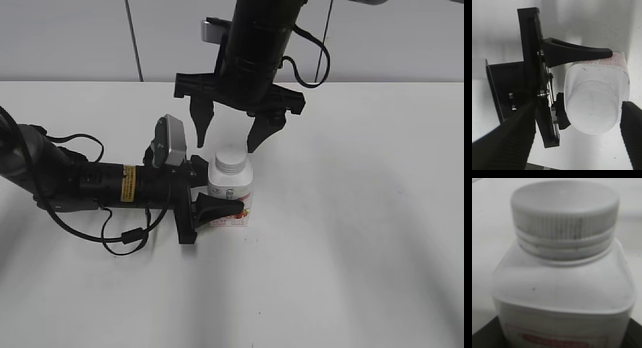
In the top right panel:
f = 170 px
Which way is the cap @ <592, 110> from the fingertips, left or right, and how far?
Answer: Right: 1 cm
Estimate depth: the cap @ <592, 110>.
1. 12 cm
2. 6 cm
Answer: 1. 12 cm
